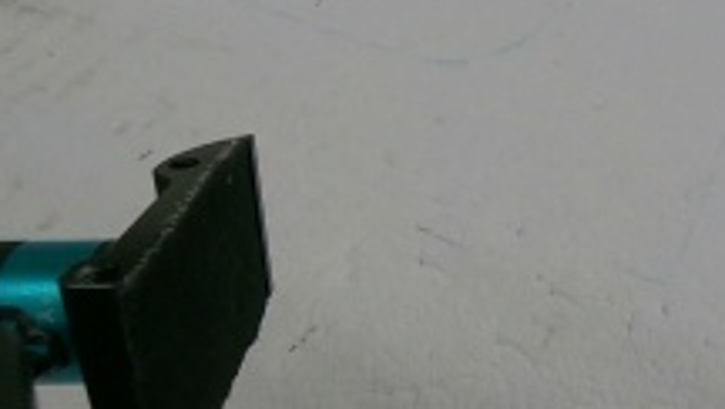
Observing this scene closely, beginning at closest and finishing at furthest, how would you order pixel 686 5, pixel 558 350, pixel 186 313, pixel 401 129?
pixel 186 313, pixel 558 350, pixel 401 129, pixel 686 5

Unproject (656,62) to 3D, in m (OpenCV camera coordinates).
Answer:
(0.097, -0.047, 0.231)

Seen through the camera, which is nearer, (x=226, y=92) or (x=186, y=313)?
(x=186, y=313)

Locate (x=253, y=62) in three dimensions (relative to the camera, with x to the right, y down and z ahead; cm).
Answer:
(-3.4, -4.6, 24.6)

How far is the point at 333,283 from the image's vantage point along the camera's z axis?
0.183 meters

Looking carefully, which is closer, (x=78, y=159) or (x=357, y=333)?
(x=357, y=333)

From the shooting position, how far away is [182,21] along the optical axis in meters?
0.264

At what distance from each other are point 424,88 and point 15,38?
140 mm

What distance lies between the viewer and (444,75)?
0.234 metres

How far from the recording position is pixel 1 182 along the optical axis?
8.51 inches

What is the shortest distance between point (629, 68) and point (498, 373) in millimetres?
121

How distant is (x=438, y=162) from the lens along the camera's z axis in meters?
0.208

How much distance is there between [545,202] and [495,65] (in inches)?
2.42

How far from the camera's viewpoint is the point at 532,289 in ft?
0.576

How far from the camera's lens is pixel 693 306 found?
0.551 feet

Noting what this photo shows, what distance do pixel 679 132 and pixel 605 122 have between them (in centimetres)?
2.2

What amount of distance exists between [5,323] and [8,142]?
0.167m

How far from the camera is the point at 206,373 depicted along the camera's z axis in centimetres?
9.3

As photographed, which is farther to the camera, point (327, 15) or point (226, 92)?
point (327, 15)

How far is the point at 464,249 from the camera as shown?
0.186 metres

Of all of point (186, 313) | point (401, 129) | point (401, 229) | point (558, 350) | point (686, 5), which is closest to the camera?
point (186, 313)

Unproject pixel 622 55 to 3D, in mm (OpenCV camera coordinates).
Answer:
(87, -50, 234)
